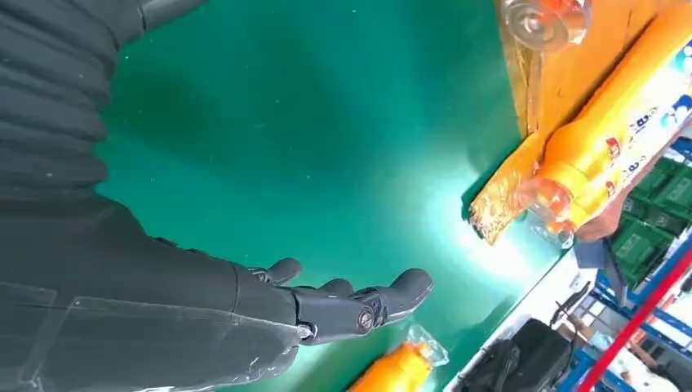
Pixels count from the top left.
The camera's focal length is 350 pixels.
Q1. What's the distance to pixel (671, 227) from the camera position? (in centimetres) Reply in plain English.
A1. The estimated depth of pixel (671, 227) from the camera is 250 centimetres.

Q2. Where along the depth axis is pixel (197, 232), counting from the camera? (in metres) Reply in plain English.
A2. Pixel (197, 232) sits 0.24 metres from the camera.

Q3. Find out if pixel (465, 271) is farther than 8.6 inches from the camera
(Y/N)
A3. Y

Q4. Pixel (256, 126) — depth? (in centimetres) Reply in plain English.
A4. In camera coordinates, pixel (256, 126) has a depth of 23 centimetres.

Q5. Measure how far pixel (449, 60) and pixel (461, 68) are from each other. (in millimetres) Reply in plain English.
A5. Between pixel (449, 60) and pixel (461, 68), the distance is 20 millimetres.

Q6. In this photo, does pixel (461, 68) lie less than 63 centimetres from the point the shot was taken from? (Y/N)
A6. Y

